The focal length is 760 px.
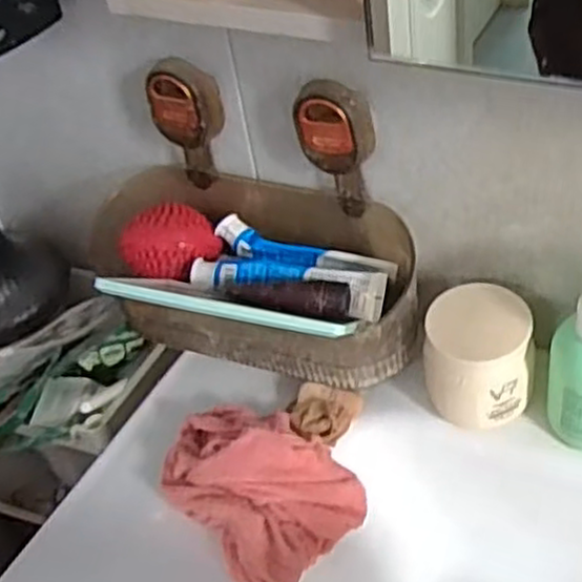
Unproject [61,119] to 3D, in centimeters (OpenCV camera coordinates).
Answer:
(-23.4, -18.7, 85.9)

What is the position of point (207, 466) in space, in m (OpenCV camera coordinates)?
(-0.058, 0.135, 0.646)

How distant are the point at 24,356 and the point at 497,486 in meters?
0.47

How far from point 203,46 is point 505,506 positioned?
0.49 metres

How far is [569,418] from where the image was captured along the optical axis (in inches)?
24.62

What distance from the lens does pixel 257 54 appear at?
0.66 metres

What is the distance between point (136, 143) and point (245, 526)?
39.5 cm

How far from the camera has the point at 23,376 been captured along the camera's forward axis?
829 millimetres

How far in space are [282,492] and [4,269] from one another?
0.43 m

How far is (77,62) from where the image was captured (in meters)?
0.78

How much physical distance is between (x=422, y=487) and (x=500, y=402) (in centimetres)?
11.7

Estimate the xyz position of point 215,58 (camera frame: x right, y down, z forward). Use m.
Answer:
(-0.062, -0.209, 0.685)

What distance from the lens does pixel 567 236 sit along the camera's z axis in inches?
24.81

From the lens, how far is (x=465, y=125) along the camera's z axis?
0.60 meters

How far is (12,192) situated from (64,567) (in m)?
0.48

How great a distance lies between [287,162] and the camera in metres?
0.73

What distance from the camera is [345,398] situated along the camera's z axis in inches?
28.60

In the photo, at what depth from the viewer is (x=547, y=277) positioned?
67.3cm
